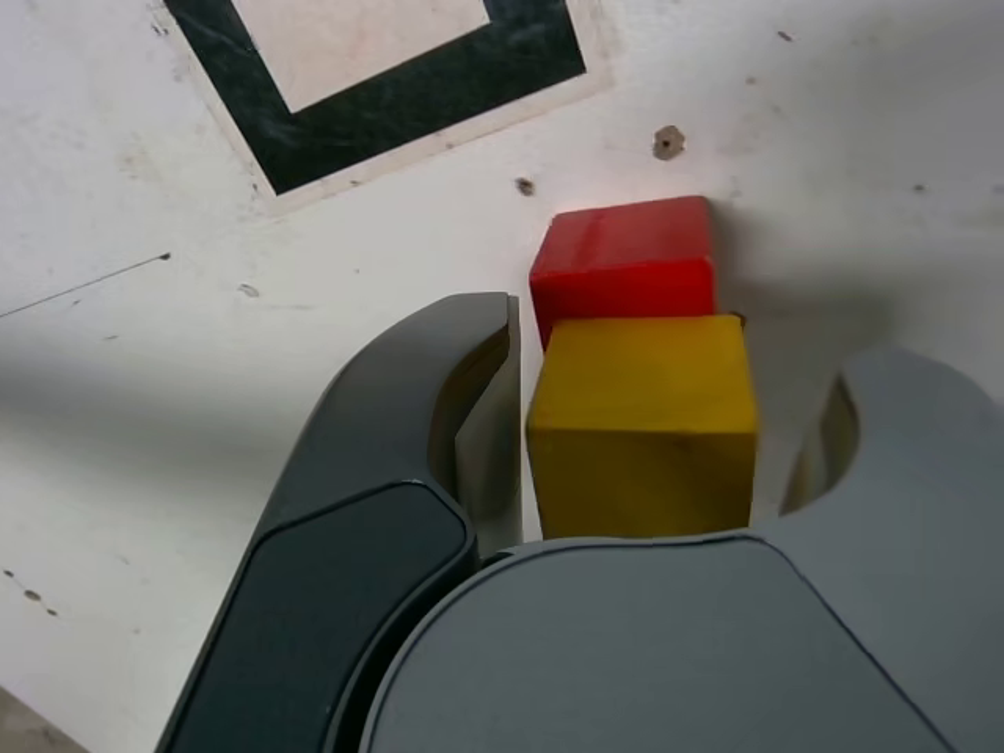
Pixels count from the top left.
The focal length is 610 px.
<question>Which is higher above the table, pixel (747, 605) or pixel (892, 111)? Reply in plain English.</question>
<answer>Pixel (747, 605) is higher.</answer>
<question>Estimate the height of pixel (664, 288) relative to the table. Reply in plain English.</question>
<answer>Its height is 40 mm.</answer>
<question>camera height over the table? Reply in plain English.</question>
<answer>The camera is at 164 mm.</answer>
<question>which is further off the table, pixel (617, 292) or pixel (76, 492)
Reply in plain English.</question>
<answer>Pixel (617, 292) is higher.</answer>
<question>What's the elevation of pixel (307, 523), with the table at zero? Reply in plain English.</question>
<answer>It's 121 mm up.</answer>
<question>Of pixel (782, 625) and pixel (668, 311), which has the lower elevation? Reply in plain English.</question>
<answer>Pixel (668, 311) is lower.</answer>
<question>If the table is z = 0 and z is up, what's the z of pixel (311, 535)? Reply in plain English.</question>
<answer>It's 122 mm up.</answer>
